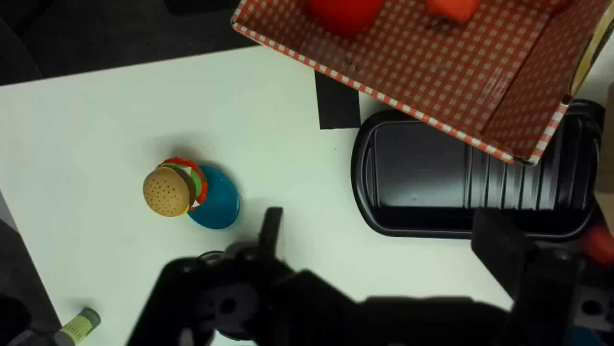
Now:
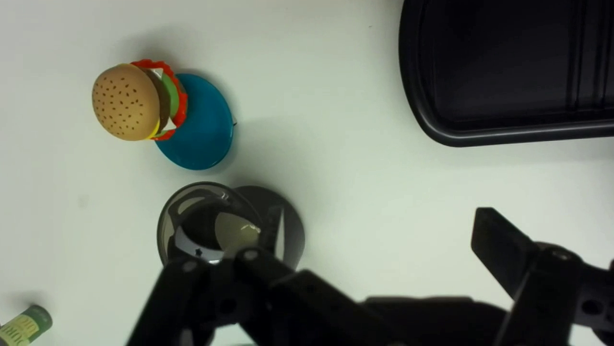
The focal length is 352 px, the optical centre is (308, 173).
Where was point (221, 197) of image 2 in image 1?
hidden
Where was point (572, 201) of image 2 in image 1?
[468, 271]
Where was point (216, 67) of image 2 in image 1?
[228, 162]
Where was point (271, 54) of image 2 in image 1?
[266, 158]
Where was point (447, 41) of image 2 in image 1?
[386, 163]
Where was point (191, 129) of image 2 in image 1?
[209, 202]
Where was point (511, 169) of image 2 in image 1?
[429, 248]
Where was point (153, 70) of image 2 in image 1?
[184, 169]
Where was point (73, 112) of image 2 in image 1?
[122, 180]
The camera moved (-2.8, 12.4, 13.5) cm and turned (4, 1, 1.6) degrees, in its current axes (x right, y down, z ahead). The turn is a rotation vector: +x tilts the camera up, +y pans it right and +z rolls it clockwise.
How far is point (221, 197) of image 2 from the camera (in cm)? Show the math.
Match in image 1: hidden, so can't triangulate
Estimated depth: about 29.4 cm
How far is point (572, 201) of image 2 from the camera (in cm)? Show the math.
Match in image 1: (468, 271)
Lens distortion: small
Corrected for the turn = (468, 271) rotated by (-4, -1, -1.6) degrees = (467, 293)
Shift in x = 467 - 572 = -105 px
Pixels from centre = 467 - 308 = 159 px
Depth = (focal length * move right - pixels from centre * move ahead) / shift = (352 * (-2.8) - 159 * 13.5) / (-105) = (-985.6 - 2146.5) / (-105) = -3132.1 / (-105) = 29.8 cm
